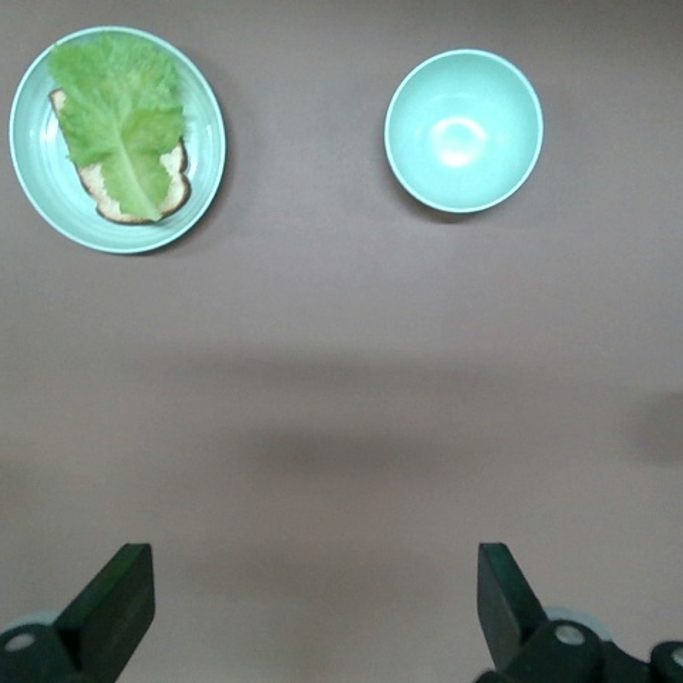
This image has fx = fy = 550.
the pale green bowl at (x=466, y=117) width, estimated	136 millimetres
